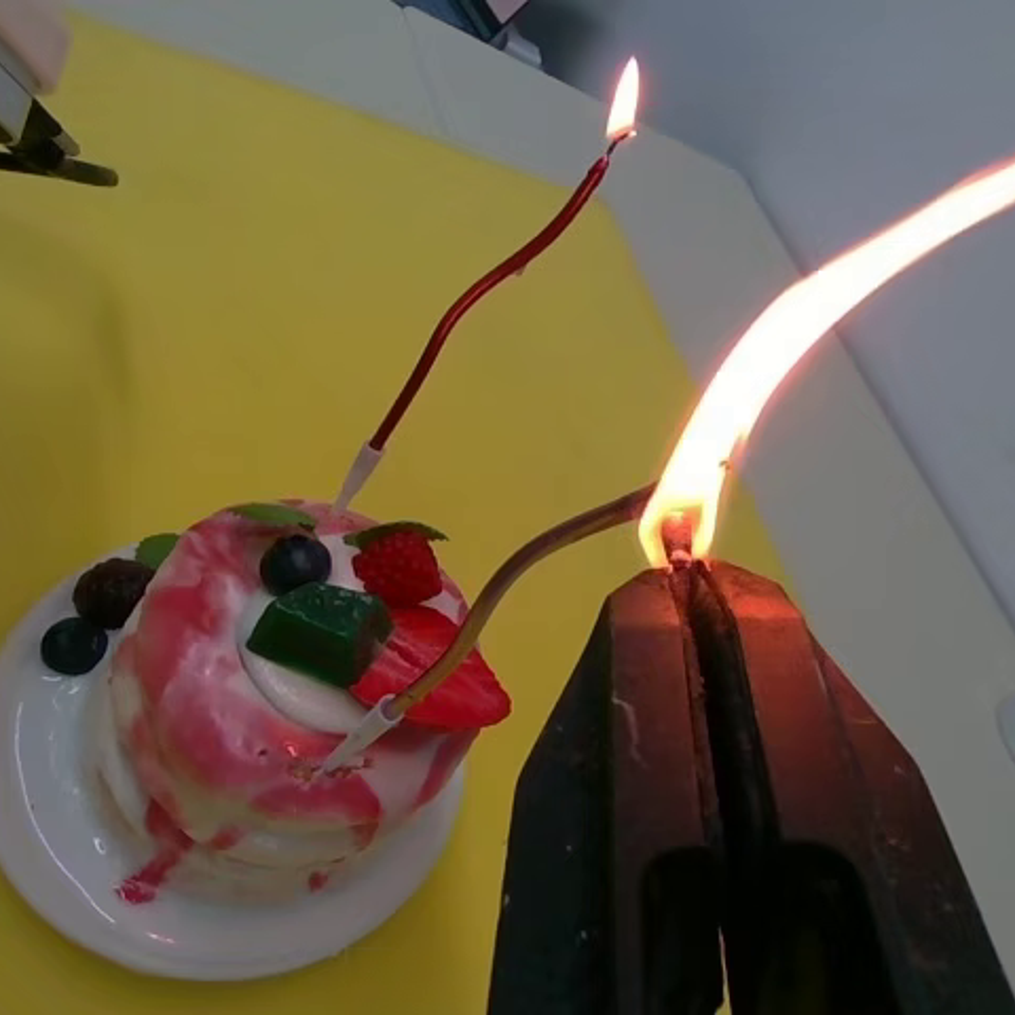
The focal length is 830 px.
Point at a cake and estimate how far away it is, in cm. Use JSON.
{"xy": [269, 622], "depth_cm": 16.3}
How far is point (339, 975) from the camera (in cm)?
21.4
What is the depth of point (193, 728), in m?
0.160
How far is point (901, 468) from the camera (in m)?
0.681
